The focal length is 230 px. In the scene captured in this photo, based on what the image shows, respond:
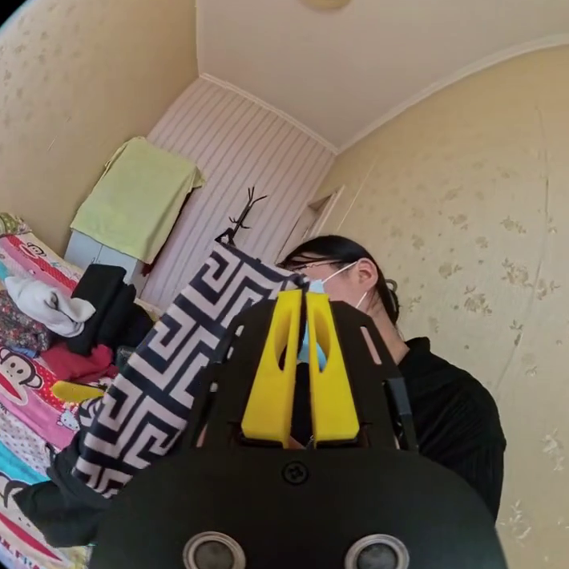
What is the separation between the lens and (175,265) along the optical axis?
215.5cm

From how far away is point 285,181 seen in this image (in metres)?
2.39

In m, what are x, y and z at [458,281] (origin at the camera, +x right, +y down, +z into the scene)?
(0.568, -0.016, 0.606)

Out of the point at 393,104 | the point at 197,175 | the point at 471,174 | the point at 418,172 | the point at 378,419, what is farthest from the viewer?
the point at 197,175

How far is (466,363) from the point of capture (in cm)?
47.3

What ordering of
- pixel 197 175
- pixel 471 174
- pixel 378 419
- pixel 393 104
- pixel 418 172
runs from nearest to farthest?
pixel 378 419 → pixel 471 174 → pixel 418 172 → pixel 393 104 → pixel 197 175

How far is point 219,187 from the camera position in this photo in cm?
219.7

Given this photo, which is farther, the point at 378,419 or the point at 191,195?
the point at 191,195

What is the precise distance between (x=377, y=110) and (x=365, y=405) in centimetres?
241.1

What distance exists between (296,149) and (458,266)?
2349 mm

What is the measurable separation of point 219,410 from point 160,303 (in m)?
2.40

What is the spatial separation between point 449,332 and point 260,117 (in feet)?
8.99

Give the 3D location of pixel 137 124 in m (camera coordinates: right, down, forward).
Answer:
(-1.375, -1.464, 1.541)

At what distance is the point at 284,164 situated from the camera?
92.99 inches

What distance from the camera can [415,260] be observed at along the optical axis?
2.773 feet

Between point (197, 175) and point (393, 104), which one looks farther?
point (197, 175)

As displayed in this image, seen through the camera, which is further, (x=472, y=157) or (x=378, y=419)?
(x=472, y=157)

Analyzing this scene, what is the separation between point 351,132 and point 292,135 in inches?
27.01

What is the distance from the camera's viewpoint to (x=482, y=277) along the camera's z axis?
0.52 metres

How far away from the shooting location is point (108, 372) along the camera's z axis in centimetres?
66.7

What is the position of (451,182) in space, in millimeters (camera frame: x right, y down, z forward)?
(726, -468, 777)

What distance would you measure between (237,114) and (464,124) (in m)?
2.25

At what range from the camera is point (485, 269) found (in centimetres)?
52.0
